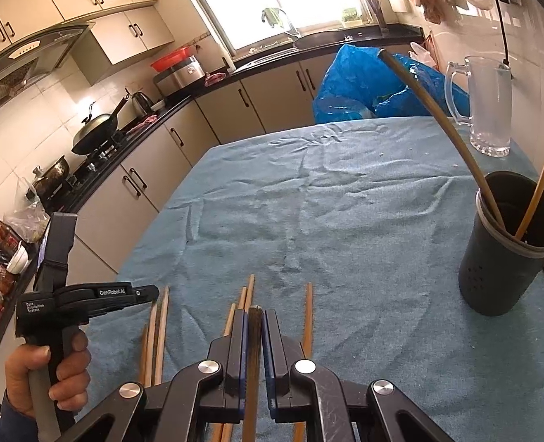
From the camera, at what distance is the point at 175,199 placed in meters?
0.498

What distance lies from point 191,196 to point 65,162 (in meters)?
0.958

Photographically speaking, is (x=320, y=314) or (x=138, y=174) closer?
(x=320, y=314)

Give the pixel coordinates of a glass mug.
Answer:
[488, 105]

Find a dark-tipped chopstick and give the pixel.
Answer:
(253,378)

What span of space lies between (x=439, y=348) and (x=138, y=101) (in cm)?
203.0

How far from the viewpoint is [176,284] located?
0.317 metres

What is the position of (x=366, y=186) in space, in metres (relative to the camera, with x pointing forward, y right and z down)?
(0.328, 0.128, -0.048)

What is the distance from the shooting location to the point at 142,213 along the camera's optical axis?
43.65 inches

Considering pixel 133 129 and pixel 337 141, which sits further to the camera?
pixel 133 129

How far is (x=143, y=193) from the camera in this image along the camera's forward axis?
1.125 m

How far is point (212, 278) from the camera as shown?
0.998 ft

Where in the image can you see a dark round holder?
[503, 267]

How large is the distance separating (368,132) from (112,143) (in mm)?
1293

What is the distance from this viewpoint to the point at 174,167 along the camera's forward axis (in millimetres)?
1324

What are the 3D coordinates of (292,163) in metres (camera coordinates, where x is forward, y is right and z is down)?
(0.435, 0.037, -0.101)

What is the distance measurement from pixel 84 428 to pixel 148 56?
235.8 cm

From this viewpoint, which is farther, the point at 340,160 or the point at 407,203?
the point at 340,160

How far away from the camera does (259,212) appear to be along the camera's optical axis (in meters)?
0.366

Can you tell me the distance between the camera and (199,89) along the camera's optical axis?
1481 millimetres

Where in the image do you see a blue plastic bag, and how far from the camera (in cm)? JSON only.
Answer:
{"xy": [358, 85], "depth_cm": 63.2}
